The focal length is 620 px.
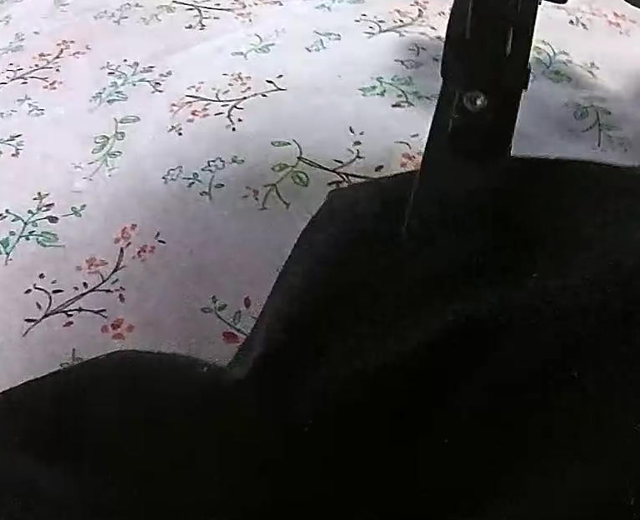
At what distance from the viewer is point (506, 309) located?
153 millimetres

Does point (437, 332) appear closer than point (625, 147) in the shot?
Yes

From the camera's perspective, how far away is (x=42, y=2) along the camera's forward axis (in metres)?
0.408

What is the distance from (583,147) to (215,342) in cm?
16.7

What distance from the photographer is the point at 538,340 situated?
0.485 ft

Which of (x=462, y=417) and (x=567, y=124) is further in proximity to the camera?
(x=567, y=124)

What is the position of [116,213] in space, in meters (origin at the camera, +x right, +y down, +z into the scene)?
(-0.078, -0.020, 0.233)

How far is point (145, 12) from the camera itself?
0.357 m

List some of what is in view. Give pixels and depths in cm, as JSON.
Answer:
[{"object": "floral bed sheet", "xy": [122, 105], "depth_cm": 28.4}]

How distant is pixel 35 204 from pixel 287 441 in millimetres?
166

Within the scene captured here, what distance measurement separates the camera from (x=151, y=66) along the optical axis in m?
0.306

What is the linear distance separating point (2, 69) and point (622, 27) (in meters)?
0.367

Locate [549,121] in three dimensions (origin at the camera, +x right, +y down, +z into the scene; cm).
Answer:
(9.8, -6.3, 25.3)

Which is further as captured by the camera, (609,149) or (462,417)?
(609,149)

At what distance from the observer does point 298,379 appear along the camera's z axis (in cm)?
15.1

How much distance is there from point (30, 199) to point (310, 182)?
12.0 cm

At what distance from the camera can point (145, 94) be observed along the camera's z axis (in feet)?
0.942

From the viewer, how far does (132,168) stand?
9.78 inches
